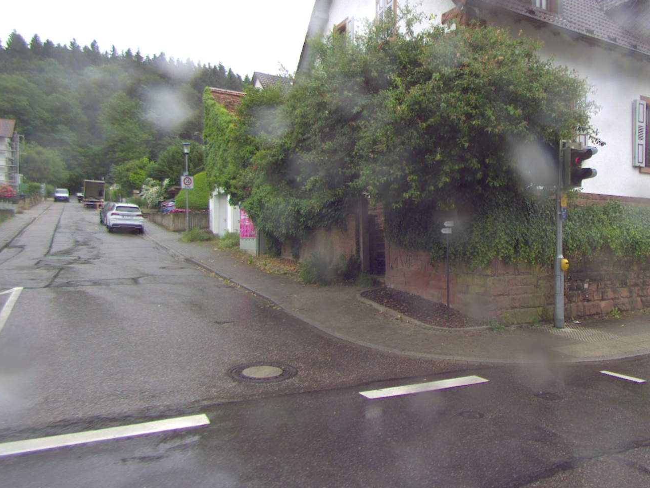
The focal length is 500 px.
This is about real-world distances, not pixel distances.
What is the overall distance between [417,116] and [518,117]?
152 centimetres

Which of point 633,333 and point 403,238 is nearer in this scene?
point 633,333

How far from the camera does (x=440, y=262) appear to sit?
357 inches

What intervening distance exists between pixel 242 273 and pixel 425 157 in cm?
667

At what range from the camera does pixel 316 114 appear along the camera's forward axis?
28.1ft

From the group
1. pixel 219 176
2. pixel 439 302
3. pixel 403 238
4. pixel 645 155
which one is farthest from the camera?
pixel 219 176

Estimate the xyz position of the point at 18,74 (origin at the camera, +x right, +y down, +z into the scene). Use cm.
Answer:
(-324, -173, 555)

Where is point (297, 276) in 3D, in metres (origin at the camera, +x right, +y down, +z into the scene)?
(-0.63, 0.73, 12.00)

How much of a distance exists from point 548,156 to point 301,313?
194 inches

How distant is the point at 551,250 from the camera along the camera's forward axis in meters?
8.58

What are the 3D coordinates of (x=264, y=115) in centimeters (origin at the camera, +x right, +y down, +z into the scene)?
(-204, -419, 1693)

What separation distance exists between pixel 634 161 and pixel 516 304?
26.0 ft

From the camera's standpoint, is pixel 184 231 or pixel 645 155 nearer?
pixel 645 155

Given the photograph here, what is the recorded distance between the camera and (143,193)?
180 feet

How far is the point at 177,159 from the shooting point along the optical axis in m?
49.1

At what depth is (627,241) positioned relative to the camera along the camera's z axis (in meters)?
9.76

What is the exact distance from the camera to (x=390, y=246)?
10.3 metres

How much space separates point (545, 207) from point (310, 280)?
534 cm

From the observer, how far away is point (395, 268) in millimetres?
10188

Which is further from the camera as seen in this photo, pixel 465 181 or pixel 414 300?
pixel 414 300

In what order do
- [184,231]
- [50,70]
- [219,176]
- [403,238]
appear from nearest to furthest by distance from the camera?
[50,70], [403,238], [219,176], [184,231]

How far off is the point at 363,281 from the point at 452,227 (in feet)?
9.71

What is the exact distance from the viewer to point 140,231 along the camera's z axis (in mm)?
27542
